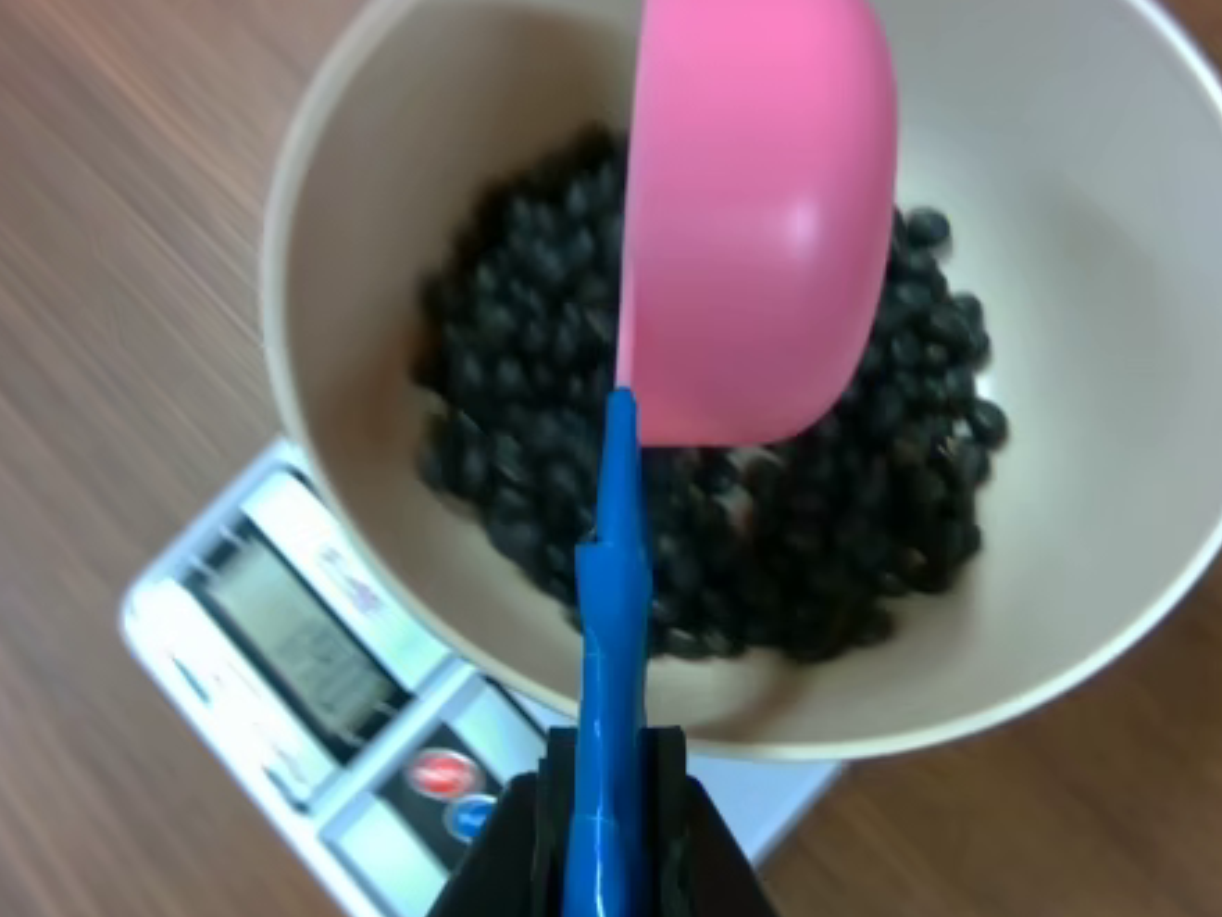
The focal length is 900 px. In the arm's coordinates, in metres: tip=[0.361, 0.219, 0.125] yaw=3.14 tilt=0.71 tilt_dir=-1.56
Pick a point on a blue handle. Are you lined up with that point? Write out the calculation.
Blue handle: pixel (604, 857)
Going straight down, the gripper lands at: (608, 820)
Error right in the image ≈ 0.001 m
Error up in the image ≈ -0.001 m
Image right, in the arm's axes = (cos(yaw), sin(yaw)) = (cos(3.14), sin(3.14)) = (-1.000, 0.002)
Image up, in the arm's axes = (-sin(yaw), cos(yaw)) = (-0.002, -1.000)
Move = error right × image right + error up × image up = 0.001 × (-1.000, 0.002) + (-0.001) × (-0.002, -1.000) = (-0.001, 0.001) m
Target = tip + move = (0.361, 0.219) + (-0.001, 0.001) = (0.360, 0.220) m
Distance to move = √((-0.001)² + 0.001²) = 0.001 m
Lined up (within 0.02 m)? 0.001 < 0.02, so yes
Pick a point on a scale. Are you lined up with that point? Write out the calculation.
Scale: pixel (370, 740)
Going straight down, the gripper lands at: (608, 820)
Error right in the image ≈ -0.058 m
Error up in the image ≈ 0.009 m
Image right, in the arm's axes = (cos(yaw), sin(yaw)) = (cos(3.14), sin(3.14)) = (-1.000, 0.002)
Image up, in the arm's axes = (-sin(yaw), cos(yaw)) = (-0.002, -1.000)
Move = error right × image right + error up × image up = -0.058 × (-1.000, 0.002) + 0.009 × (-0.002, -1.000) = (0.058, -0.009) m
Target = tip + move = (0.361, 0.219) + (0.058, -0.009) = (0.419, 0.210) m
Distance to move = √(0.058² + (-0.009)²) = 0.059 m
Lined up (within 0.02 m)? 0.059 ≥ 0.02, so no
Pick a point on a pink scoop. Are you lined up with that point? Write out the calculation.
Pink scoop: pixel (765, 106)
Going straight down, the gripper lands at: (608, 820)
Error right in the image ≈ 0.019 m
Error up in the image ≈ 0.081 m
Image right, in the arm's axes = (cos(yaw), sin(yaw)) = (cos(3.14), sin(3.14)) = (-1.000, 0.002)
Image up, in the arm's axes = (-sin(yaw), cos(yaw)) = (-0.002, -1.000)
Move = error right × image right + error up × image up = 0.019 × (-1.000, 0.002) + 0.081 × (-0.002, -1.000) = (-0.019, -0.081) m
Target = tip + move = (0.361, 0.219) + (-0.019, -0.081) = (0.342, 0.138) m
Distance to move = √((-0.019)² + (-0.081)²) = 0.083 m
Lined up (within 0.02 m)? 0.083 ≥ 0.02, so no
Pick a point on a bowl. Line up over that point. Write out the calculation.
Bowl: pixel (1073, 140)
Going straight down, the gripper lands at: (608, 820)
Error right in the image ≈ 0.090 m
Error up in the image ≈ 0.122 m
Image right, in the arm's axes = (cos(yaw), sin(yaw)) = (cos(3.14), sin(3.14)) = (-1.000, 0.002)
Image up, in the arm's axes = (-sin(yaw), cos(yaw)) = (-0.002, -1.000)
Move = error right × image right + error up × image up = 0.090 × (-1.000, 0.002) + 0.122 × (-0.002, -1.000) = (-0.090, -0.122) m
Target = tip + move = (0.361, 0.219) + (-0.090, -0.122) = (0.271, 0.097) m
Distance to move = √((-0.090)² + (-0.122)²) = 0.152 m
Already lined up (within 0.02 m)? 0.152 ≥ 0.02, so no
